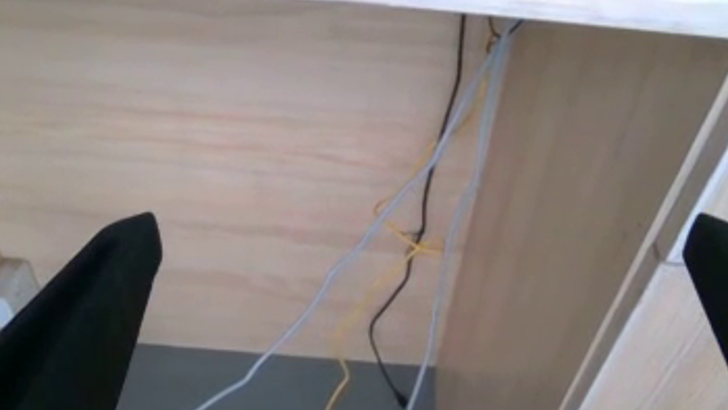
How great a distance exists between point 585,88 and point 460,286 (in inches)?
21.09

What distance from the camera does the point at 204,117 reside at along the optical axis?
36.13 inches

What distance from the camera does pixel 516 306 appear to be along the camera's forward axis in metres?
0.66

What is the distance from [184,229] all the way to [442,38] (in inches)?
19.23

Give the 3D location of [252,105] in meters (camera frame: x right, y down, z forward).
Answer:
(-0.140, -0.124, 0.899)

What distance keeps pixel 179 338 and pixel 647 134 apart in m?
1.02

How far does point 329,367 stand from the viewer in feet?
3.96

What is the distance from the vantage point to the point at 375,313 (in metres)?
1.14

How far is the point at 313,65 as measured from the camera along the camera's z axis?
2.802ft

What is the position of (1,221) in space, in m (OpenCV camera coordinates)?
(-0.554, 0.027, 1.077)

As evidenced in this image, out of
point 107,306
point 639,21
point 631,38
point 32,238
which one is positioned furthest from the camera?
point 32,238

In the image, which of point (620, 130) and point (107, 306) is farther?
point (620, 130)

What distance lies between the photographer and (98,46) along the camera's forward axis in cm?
86.3

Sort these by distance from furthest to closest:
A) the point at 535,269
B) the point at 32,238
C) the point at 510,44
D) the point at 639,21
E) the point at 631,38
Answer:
1. the point at 32,238
2. the point at 510,44
3. the point at 535,269
4. the point at 631,38
5. the point at 639,21

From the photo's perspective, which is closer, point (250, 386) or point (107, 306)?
point (107, 306)

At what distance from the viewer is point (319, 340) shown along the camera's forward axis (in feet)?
3.96

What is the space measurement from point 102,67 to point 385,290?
0.52 m

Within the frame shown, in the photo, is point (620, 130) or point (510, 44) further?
point (510, 44)

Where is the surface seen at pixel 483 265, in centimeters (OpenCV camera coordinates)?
(14.5, 7.4, 84.2)

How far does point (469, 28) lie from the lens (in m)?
0.79

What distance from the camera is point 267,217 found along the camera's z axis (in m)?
1.02

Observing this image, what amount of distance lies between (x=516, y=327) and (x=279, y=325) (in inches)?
24.19

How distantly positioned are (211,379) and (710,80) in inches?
40.77
